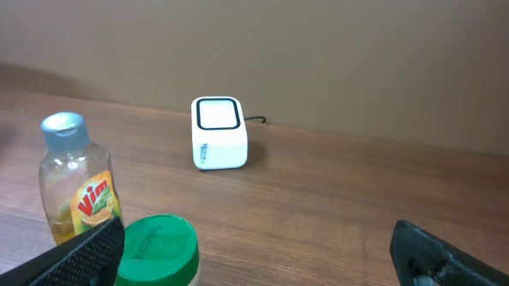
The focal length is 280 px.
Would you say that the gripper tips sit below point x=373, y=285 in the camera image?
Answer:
No.
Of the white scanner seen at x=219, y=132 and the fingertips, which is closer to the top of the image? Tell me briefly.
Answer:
The white scanner seen at x=219, y=132 is nearer the top of the image than the fingertips.
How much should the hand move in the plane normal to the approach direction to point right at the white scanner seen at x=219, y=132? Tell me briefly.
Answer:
Go 2.5 inches left and 4.6 inches down.
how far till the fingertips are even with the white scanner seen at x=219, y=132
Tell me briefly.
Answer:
Close to 13.2 inches.
